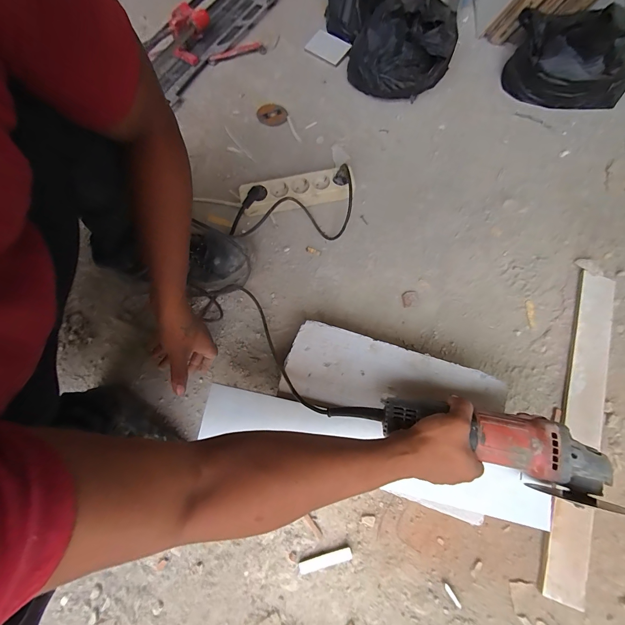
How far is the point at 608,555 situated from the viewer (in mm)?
480

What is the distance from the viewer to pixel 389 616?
18.32 inches

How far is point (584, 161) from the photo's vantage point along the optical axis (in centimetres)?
70.3

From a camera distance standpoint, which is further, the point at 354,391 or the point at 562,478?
the point at 354,391

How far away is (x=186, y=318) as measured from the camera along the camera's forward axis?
1.353 feet

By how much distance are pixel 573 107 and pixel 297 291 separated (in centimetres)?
80.2

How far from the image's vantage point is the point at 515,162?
69.7 cm

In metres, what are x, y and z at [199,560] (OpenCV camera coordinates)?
(-0.179, 0.393, 0.489)

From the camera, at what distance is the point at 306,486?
0.266m

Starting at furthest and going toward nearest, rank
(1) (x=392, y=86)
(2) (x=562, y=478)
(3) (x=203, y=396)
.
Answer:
(1) (x=392, y=86)
(3) (x=203, y=396)
(2) (x=562, y=478)

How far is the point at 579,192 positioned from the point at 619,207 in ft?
0.278

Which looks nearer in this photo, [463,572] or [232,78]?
[463,572]

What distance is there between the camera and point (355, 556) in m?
0.488

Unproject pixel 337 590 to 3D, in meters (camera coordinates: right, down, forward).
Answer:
(0.039, 0.429, 0.477)

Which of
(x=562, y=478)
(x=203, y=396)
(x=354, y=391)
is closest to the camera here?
(x=562, y=478)

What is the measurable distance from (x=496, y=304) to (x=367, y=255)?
0.881 ft

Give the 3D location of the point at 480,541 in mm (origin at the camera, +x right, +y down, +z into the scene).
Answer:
(264, 359, 484)

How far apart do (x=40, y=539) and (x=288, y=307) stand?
0.489 m

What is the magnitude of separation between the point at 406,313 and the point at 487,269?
0.638 ft

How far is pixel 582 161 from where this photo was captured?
702mm

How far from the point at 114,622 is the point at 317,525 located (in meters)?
0.336

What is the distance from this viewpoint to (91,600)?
1.573 feet

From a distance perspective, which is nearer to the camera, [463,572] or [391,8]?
[463,572]
